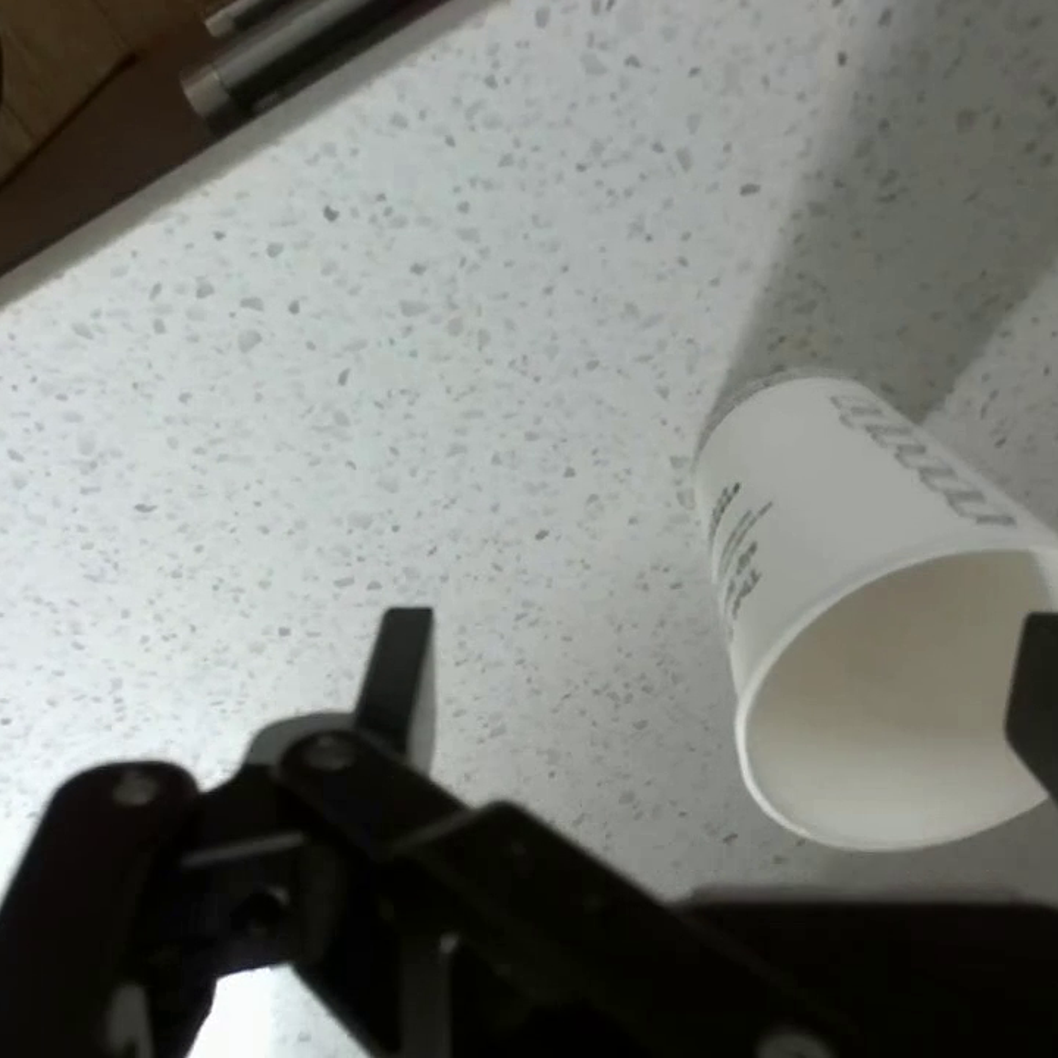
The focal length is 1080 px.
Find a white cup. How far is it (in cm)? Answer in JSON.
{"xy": [886, 567], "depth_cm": 18.6}
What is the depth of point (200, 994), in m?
0.111
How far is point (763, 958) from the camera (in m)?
0.082
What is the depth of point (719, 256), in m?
0.250
